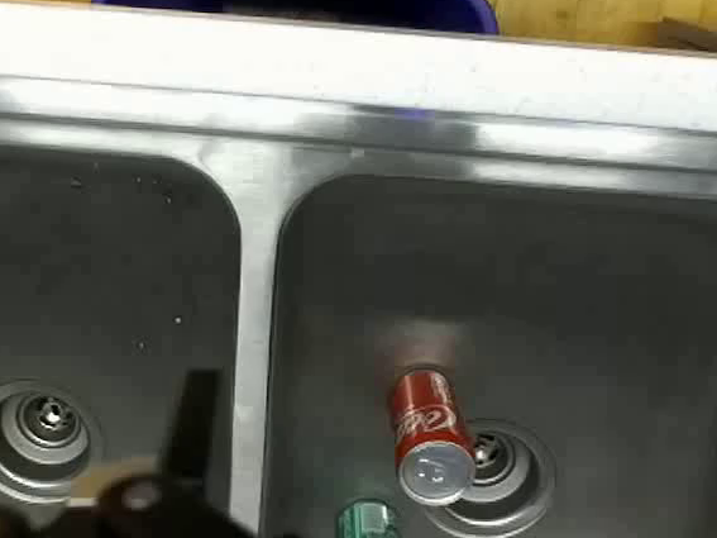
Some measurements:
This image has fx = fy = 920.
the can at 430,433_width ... 5.1 cm.
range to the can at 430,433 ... 64.4 cm.
